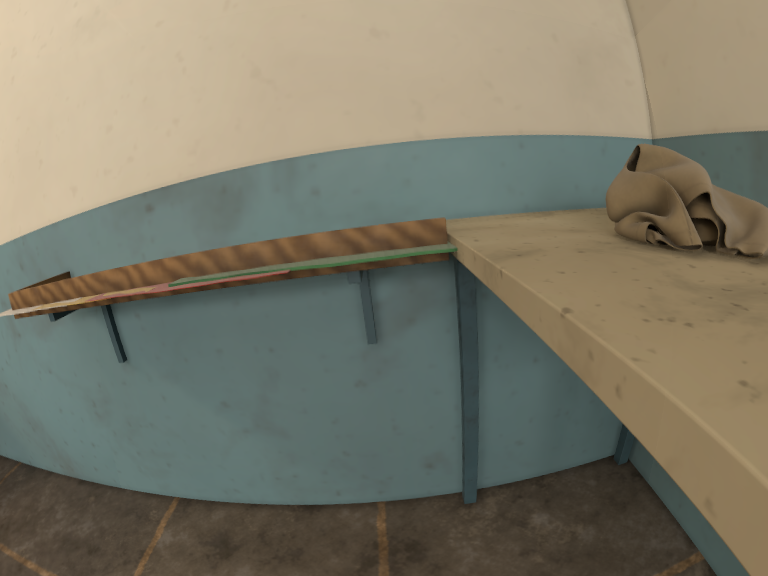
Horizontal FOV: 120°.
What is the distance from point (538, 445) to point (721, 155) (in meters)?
0.87

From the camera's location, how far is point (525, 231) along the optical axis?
487mm

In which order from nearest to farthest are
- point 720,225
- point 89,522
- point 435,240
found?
1. point 720,225
2. point 435,240
3. point 89,522

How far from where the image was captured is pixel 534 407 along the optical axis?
0.88 m

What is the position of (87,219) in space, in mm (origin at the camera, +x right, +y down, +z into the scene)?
(-776, -179, 730)

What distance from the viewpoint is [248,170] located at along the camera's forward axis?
71.7 cm

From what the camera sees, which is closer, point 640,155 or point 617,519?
point 640,155

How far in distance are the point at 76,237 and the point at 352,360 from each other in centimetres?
82.1

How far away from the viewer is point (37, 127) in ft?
2.14

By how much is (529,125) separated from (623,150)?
0.26 meters

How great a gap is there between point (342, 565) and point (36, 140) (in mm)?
1452

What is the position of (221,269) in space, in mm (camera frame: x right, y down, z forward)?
(-255, -29, 537)

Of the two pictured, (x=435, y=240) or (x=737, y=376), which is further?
(x=435, y=240)

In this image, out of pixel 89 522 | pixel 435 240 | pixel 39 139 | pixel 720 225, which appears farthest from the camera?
pixel 89 522

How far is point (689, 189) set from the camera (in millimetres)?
273

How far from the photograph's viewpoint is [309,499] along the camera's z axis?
37.72 inches

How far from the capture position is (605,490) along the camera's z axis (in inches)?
32.25

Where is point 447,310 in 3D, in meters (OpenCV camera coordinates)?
(0.141, 0.050, 0.804)

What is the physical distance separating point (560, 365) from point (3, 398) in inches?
81.58

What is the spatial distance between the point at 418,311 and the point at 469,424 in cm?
30.6

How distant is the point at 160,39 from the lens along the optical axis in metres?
0.62

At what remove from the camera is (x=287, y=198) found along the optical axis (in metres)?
0.73

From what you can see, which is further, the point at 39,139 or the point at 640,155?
the point at 39,139
